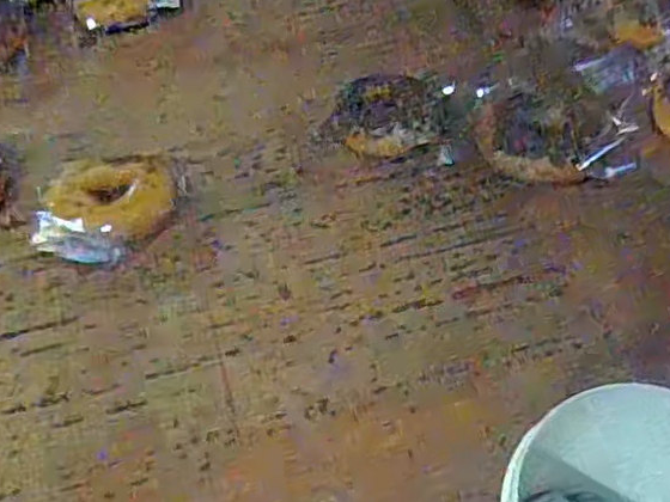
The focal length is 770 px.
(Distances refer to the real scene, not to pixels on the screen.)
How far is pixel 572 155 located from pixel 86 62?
408mm

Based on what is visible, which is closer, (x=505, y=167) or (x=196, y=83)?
(x=505, y=167)

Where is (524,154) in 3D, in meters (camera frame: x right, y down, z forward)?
(0.139, -0.070, 0.562)

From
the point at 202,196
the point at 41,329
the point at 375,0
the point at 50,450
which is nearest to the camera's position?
the point at 50,450

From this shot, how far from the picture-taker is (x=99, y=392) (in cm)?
47.1

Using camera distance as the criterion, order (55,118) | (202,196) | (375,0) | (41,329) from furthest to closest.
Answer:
(375,0) > (55,118) > (202,196) > (41,329)

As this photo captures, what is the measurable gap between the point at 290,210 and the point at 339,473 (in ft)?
0.656

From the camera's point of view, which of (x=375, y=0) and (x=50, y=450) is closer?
(x=50, y=450)

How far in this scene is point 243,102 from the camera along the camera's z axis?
64.1cm

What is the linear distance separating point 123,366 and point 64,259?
0.093 m

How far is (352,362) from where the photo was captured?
18.76 inches

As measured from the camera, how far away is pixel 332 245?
21.13 inches

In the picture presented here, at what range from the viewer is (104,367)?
48.0 cm

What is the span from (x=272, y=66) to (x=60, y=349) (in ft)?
1.018

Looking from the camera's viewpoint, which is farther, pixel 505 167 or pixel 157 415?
pixel 505 167

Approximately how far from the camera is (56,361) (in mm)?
483

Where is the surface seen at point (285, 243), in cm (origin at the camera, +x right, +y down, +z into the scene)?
(-3.5, -0.5, 53.8)

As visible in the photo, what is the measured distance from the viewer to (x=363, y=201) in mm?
560

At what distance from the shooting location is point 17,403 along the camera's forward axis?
1.534ft

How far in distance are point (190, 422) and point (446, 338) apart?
164mm

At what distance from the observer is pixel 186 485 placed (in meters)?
0.433

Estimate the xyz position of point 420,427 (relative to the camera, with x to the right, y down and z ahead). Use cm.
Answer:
(5.0, 10.3, 44.8)

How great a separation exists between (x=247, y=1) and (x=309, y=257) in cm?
30.2
